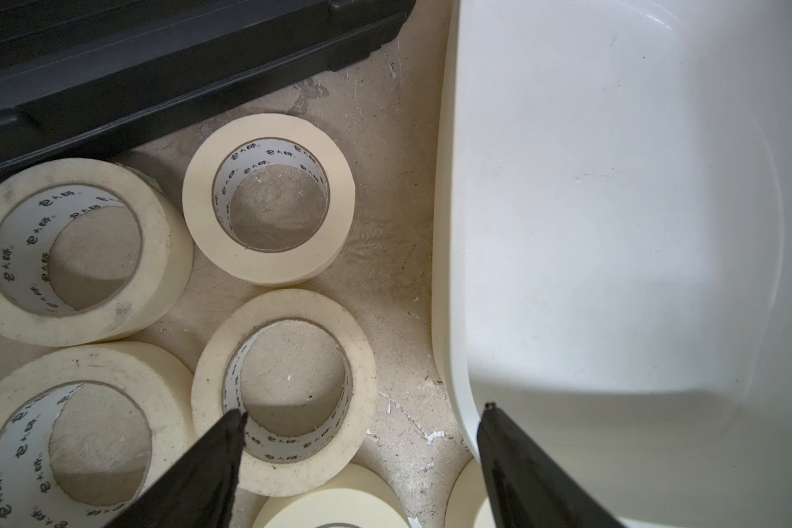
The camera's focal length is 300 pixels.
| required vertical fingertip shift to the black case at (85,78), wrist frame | 9.8 cm up. |
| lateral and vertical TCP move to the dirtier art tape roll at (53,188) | 19.8 cm left / 4.2 cm up. |
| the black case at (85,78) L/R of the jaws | Left. |
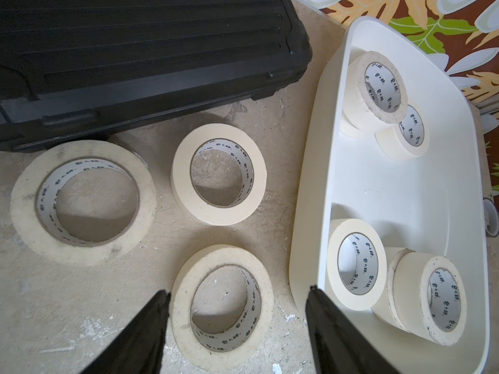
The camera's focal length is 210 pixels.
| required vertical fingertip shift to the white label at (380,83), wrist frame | 6.9 cm up. |
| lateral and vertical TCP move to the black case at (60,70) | 14.7 cm left / 8.8 cm up. |
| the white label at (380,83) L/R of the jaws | Right. |
